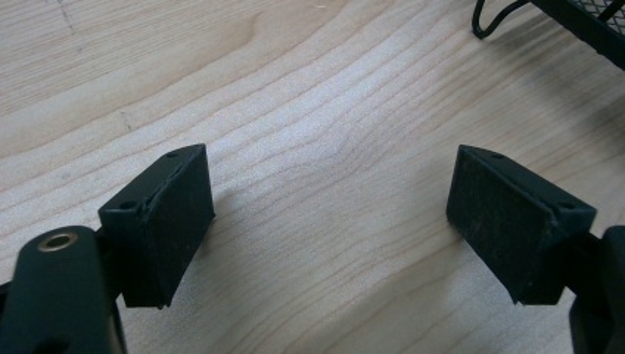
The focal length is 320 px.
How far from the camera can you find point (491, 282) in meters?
0.099

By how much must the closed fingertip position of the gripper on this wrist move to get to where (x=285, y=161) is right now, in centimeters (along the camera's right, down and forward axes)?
(-1.4, -0.1, 0.4)

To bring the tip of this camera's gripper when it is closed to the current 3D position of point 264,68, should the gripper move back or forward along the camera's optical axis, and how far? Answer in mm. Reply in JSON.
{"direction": "forward", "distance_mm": 19}

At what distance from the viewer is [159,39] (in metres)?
0.131

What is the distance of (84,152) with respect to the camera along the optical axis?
0.109 metres

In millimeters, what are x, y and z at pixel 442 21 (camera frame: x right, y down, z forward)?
(58, -69, 141)

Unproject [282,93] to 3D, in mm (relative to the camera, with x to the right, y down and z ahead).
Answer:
(-12, -32, 122)

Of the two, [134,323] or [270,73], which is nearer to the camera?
[134,323]

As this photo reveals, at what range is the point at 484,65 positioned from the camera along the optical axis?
0.435 feet

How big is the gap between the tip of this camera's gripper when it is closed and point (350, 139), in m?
0.015

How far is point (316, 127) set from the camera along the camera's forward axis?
0.117 m

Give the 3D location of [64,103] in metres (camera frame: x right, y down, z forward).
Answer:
(-0.091, -0.027, 0.116)

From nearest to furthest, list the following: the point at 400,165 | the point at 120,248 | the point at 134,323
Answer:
the point at 120,248 < the point at 134,323 < the point at 400,165

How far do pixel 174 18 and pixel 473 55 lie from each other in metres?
0.128

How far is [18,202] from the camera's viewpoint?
10.1 centimetres

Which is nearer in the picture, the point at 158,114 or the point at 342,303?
the point at 342,303

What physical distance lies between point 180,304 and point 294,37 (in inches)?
4.26

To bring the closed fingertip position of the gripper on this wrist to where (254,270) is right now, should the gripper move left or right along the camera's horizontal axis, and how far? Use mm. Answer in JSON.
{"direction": "left", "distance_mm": 22}

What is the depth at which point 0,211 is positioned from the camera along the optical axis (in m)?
0.100

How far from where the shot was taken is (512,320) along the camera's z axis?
0.310ft

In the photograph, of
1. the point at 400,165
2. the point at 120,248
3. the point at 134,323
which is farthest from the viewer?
the point at 400,165

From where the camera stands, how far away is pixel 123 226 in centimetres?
6.3

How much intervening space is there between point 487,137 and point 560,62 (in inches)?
2.17

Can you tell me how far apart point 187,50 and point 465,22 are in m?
0.120

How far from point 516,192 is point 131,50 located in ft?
0.465

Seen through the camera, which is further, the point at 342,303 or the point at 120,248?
the point at 342,303

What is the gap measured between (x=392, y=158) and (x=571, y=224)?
0.057 m
